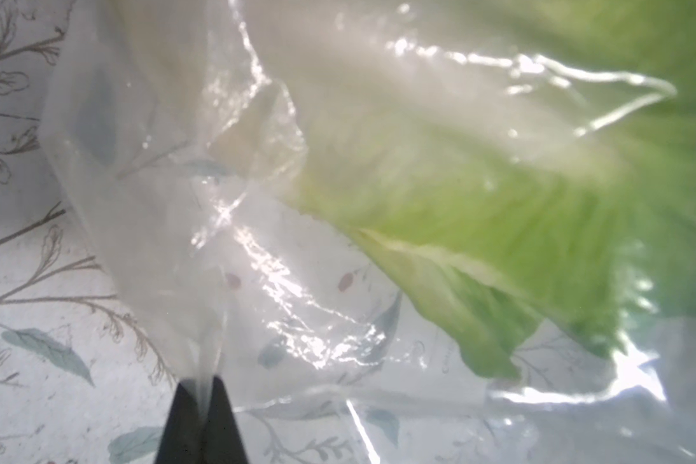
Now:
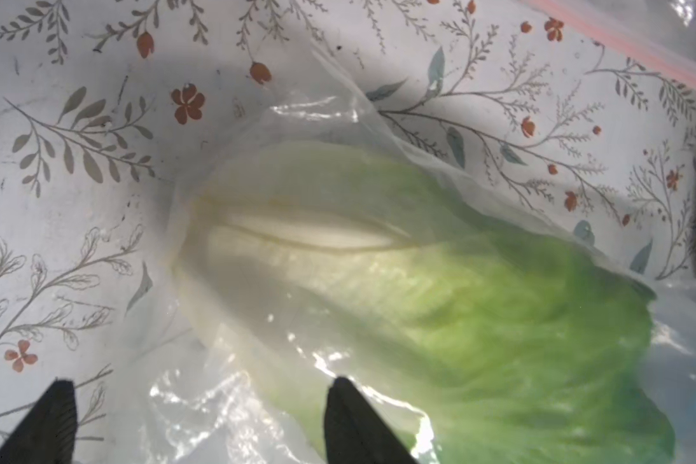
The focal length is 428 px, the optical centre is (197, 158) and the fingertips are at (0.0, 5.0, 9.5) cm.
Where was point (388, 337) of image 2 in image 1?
[512, 14]
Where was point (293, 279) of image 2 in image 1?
out of view
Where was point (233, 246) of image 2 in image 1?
out of view
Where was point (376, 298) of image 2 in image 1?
out of view
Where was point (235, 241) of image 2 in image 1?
out of view
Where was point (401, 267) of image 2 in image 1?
out of view
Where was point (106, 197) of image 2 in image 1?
out of view
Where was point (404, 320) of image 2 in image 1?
out of view
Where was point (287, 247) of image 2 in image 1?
out of view
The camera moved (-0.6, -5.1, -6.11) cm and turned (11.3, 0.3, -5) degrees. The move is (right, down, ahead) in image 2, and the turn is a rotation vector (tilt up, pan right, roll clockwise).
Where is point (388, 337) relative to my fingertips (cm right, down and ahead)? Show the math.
Match in image 1: (512, 14)
Lens distortion: small, but non-square pixels can throw off triangulation
Depth ≈ 13.1 cm
Right of the camera ≈ 5.9 cm
Down from the camera ≈ 5.1 cm
Offset = (right, down, depth) − fingertips = (5.9, 5.1, 13.1) − (0.0, 5.0, 9.5) = (5.9, 0.1, 3.6) cm
Would closing now pinch that exact spot? no
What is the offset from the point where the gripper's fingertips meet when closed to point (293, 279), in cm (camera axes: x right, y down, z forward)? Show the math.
Match in image 1: out of view, so can't triangulate
Depth ≈ 13.1 cm
Right of the camera ≈ 2.9 cm
Down from the camera ≈ 3.4 cm
Offset = (right, down, depth) − fingertips = (2.9, 3.4, 13.1) − (0.0, 5.0, 9.5) = (2.9, -1.6, 3.6) cm
Would closing now pinch that exact spot? no
